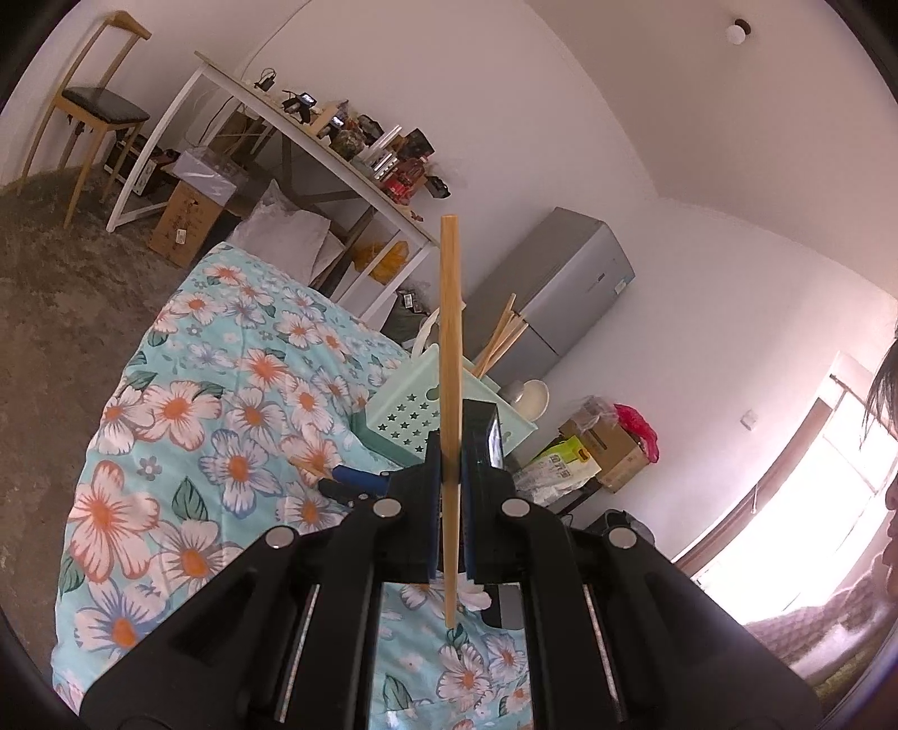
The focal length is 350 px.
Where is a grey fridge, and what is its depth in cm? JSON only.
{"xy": [561, 303], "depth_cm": 226.5}
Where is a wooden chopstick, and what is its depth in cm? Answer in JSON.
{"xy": [450, 336], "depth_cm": 10.7}
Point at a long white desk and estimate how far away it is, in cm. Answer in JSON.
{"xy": [297, 134], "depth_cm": 84.3}
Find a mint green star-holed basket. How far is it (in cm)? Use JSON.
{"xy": [412, 413], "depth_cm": 37.5}
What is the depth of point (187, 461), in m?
0.169
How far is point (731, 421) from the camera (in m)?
1.470
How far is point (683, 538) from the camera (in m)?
1.369
